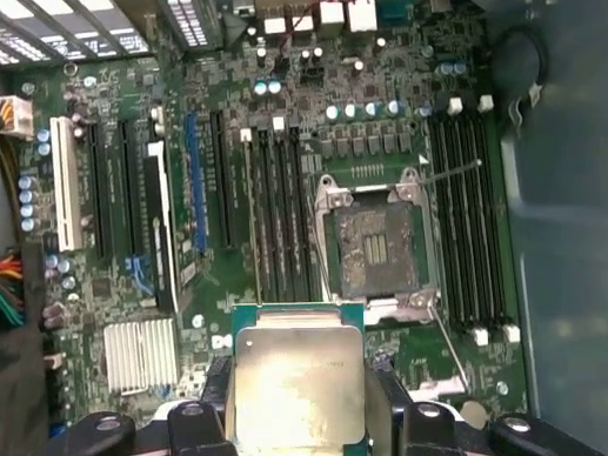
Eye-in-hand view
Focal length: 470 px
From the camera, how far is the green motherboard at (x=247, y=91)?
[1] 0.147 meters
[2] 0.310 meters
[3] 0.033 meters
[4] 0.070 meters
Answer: 2
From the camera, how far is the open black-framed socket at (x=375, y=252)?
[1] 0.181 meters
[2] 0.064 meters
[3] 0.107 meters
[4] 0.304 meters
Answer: 4
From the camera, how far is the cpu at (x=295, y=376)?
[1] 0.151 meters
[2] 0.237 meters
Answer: 1
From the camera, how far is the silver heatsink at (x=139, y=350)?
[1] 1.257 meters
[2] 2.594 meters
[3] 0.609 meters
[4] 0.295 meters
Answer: 4
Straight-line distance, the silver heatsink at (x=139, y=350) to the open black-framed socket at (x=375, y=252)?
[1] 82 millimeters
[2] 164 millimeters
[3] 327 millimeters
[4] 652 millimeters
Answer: 2
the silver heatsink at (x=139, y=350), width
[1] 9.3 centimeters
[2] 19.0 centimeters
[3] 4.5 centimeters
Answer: 3
